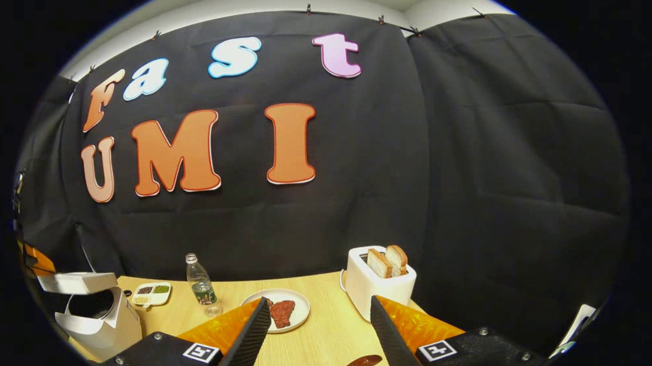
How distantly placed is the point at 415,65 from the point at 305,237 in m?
0.984

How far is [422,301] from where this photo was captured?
2.368 ft

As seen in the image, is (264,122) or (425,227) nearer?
(264,122)

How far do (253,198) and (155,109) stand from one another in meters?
0.538

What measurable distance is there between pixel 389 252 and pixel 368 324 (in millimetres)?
219

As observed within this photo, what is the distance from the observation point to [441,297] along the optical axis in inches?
25.21

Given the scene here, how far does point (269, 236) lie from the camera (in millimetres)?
666

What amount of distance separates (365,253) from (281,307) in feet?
0.941

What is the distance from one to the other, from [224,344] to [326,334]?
1.469ft

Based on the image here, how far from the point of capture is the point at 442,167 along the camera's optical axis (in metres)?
0.725

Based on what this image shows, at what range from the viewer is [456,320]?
1.760ft

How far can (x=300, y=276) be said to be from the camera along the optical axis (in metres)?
0.699

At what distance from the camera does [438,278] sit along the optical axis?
67.9cm

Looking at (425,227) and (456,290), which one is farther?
(425,227)

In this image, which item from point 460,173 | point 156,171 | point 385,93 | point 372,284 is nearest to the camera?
point 372,284

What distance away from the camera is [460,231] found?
0.632 m

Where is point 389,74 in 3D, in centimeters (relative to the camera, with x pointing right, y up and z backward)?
(26.4, 52.2, -73.7)

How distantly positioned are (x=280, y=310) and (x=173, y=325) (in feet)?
1.098

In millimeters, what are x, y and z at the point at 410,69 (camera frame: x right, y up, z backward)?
(381, 597, -767)

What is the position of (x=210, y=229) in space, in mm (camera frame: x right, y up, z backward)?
(-389, -168, -614)

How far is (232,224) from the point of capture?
2.075ft

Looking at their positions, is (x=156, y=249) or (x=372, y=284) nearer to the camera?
(x=372, y=284)

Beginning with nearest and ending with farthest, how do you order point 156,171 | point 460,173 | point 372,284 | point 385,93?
point 372,284, point 156,171, point 460,173, point 385,93
